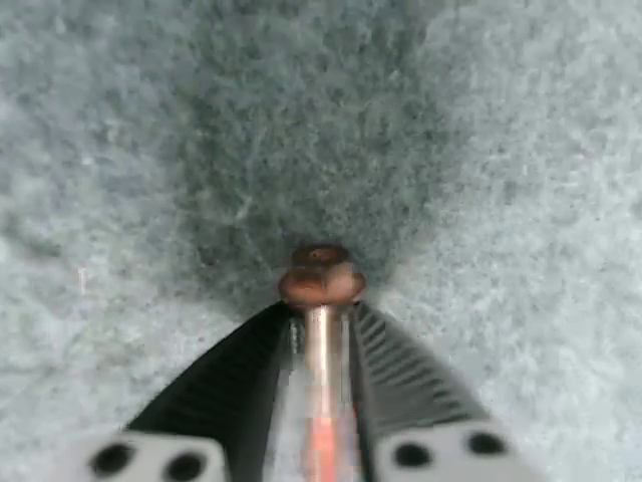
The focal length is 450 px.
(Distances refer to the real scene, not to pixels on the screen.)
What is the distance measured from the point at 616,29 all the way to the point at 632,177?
43 millimetres

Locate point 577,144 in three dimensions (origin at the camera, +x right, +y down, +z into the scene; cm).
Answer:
(7.2, -2.7, 12.7)

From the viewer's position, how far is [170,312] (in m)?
0.105

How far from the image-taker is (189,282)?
0.104 metres

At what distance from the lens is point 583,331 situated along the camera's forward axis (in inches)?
5.85

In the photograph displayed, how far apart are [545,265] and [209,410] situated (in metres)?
0.104

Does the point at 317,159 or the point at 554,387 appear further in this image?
the point at 554,387

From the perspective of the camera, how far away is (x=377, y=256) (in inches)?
4.61

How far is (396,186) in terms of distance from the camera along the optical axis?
0.113 meters

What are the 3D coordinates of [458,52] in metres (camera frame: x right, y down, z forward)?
(0.033, -0.045, 0.109)

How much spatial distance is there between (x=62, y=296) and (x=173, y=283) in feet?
0.074

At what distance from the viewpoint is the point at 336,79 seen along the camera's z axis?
0.102 metres

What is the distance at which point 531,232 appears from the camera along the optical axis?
0.130 meters

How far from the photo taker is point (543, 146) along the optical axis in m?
0.123

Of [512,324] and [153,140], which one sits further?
[512,324]

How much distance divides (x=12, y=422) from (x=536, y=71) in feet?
0.496

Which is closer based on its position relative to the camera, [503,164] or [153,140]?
[153,140]

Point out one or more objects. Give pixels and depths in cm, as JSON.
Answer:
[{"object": "desk", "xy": [522, 150], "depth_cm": 12.2}, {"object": "copper-coloured bolt", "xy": [321, 283], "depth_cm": 10.9}]
